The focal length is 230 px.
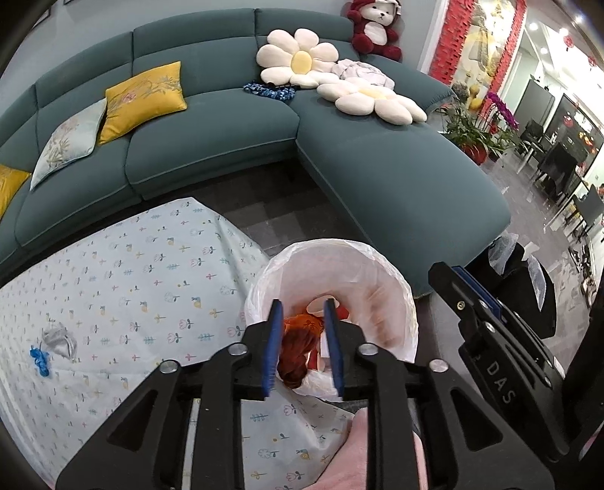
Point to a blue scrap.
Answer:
(40, 362)

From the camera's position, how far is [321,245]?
1.257ft

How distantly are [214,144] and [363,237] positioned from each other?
23.43 inches

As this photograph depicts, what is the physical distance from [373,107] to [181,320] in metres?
0.941

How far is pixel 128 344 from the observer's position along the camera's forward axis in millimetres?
263

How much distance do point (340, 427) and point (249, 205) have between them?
94.3cm

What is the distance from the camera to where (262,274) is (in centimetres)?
32.7

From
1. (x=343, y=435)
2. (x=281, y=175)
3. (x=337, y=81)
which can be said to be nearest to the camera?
(x=343, y=435)

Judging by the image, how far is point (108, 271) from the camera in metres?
0.324

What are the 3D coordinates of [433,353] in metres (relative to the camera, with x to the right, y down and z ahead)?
(0.342, 0.286, 0.493)

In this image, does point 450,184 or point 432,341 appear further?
point 450,184

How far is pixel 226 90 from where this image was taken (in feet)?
3.042

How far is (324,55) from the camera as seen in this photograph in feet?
3.382

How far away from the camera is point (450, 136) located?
1.281 metres

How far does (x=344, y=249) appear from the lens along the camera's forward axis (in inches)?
15.42

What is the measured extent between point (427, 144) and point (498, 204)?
39.0 cm

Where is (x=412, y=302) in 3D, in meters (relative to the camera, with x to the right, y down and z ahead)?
(0.177, 0.094, 0.341)

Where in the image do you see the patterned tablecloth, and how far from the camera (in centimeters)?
(113,271), 32.7 centimeters

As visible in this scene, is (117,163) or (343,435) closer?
(343,435)
